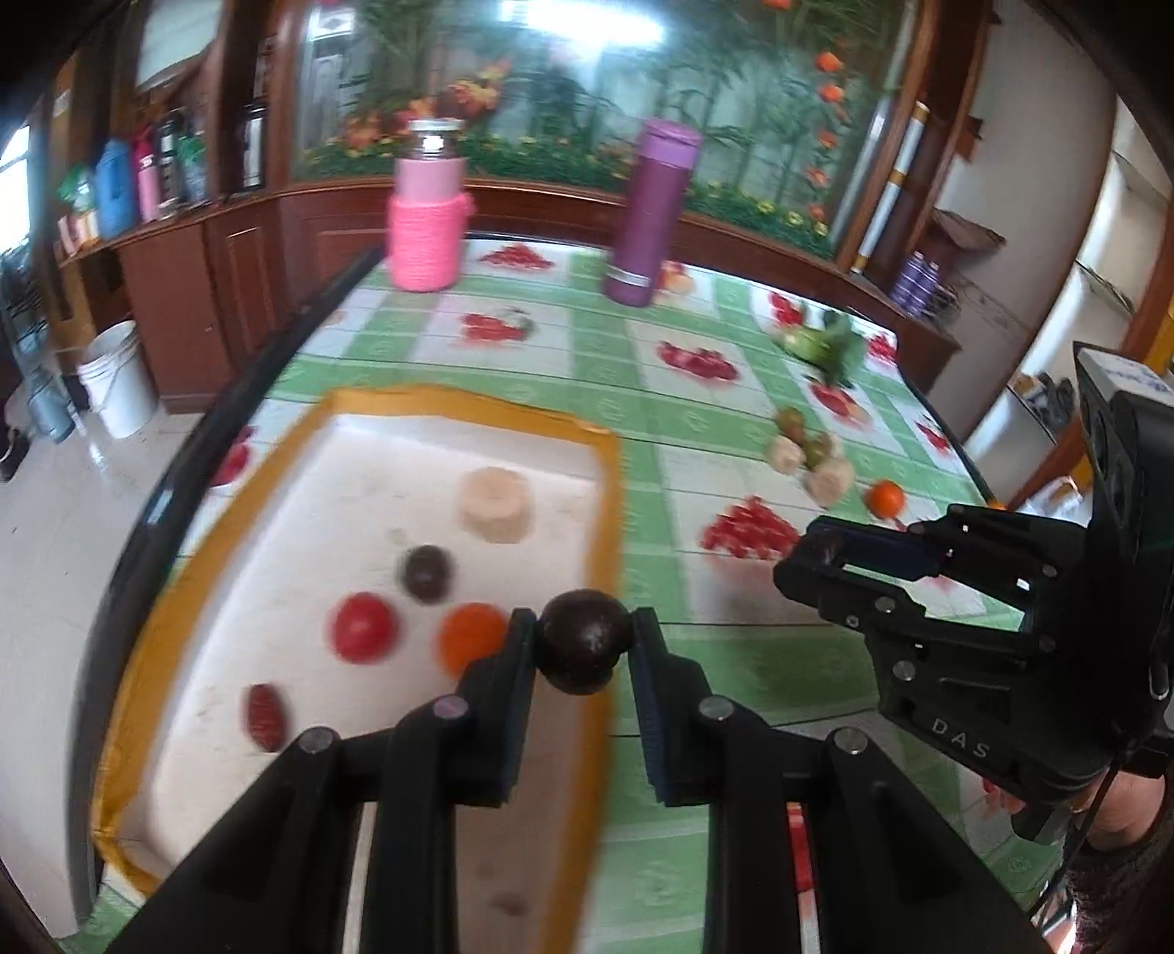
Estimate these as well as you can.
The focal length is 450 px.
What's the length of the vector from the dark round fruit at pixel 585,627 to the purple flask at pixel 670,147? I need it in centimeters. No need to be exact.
45 centimeters
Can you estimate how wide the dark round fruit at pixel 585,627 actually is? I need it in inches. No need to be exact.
1 inch
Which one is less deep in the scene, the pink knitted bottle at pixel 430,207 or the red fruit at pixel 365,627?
The red fruit
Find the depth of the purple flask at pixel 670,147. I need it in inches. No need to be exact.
13 inches
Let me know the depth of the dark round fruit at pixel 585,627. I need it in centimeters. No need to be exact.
11 centimeters
